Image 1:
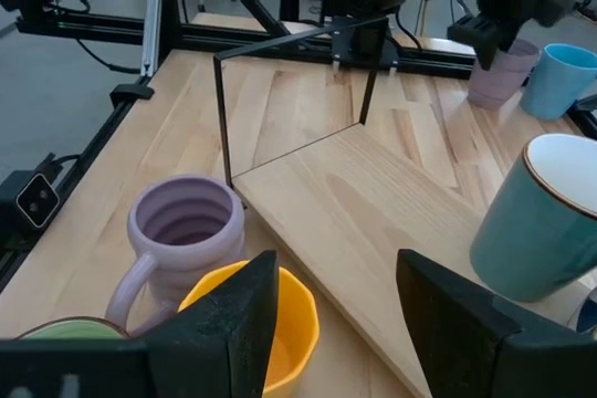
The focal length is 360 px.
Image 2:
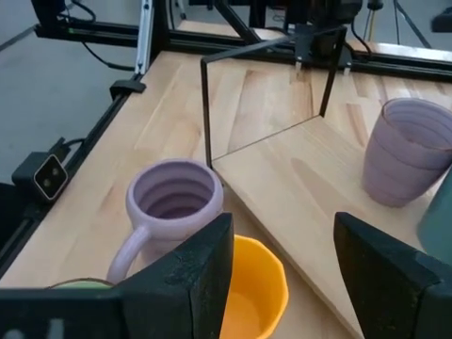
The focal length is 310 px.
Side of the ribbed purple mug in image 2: right.
